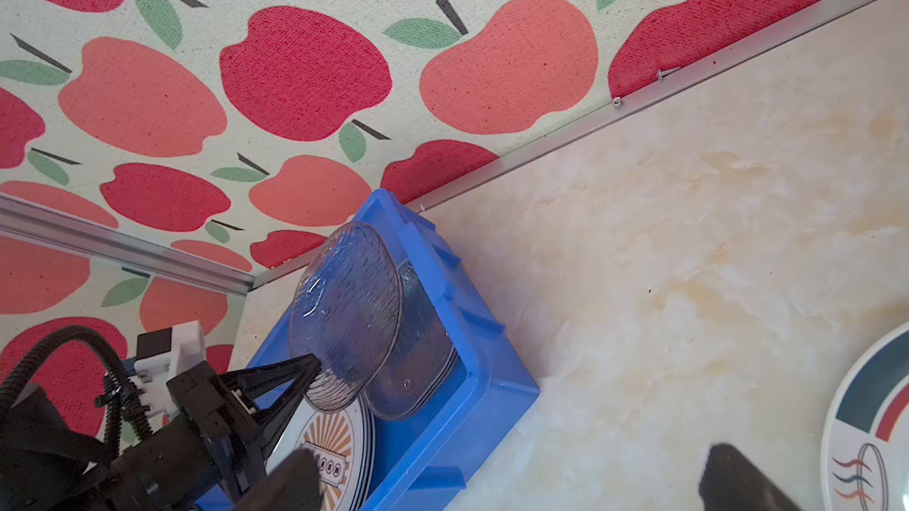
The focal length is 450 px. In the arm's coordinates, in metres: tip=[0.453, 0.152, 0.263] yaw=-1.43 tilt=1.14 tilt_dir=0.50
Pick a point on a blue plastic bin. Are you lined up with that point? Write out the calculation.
Blue plastic bin: at (433, 448)
Going straight down, the gripper lands at: (761, 491)
Offset right in the image ≈ -0.177 m
Offset up in the image ≈ 0.026 m
Image right, in the arm's axes = (cos(yaw), sin(yaw)) = (cos(-1.43), sin(-1.43)) = (0.140, -0.990)
Image up, in the arm's axes = (-sin(yaw), cos(yaw)) = (0.990, 0.140)
Move = offset right * image right + offset up * image up = -0.177 * (0.140, -0.990) + 0.026 * (0.990, 0.140) = (0.001, 0.179) m
New position = tip + move = (0.453, 0.152) + (0.001, 0.179) = (0.454, 0.331) m
Distance to move = sqrt(0.001^2 + 0.179^2) = 0.179 m
Lined up (within 0.02 m)? 0.179 >= 0.02, so no
